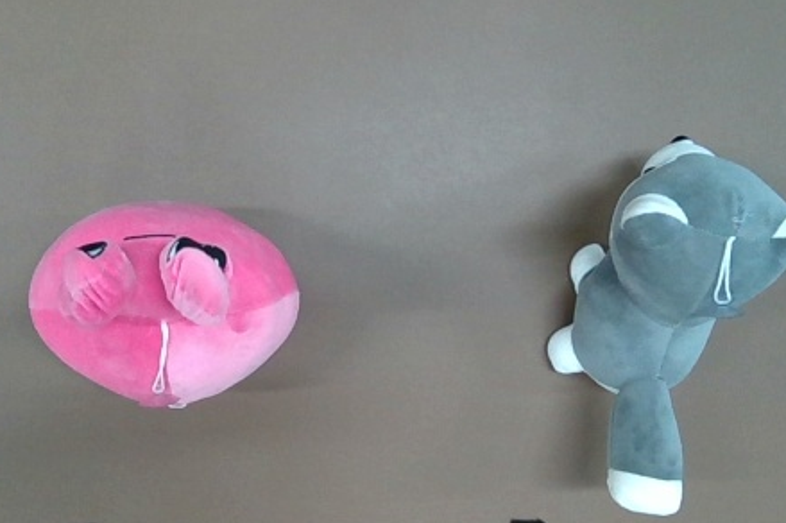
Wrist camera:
### the hot-pink round pink toy how wide
Use millimetres.
166

### What's the 3D distance the hot-pink round pink toy seen at (x=160, y=307) to the grey-and-white plush dog seen at (x=679, y=289)? Use millimetres.
342

### Let me know the depth of the hot-pink round pink toy. Use millimetres.
434

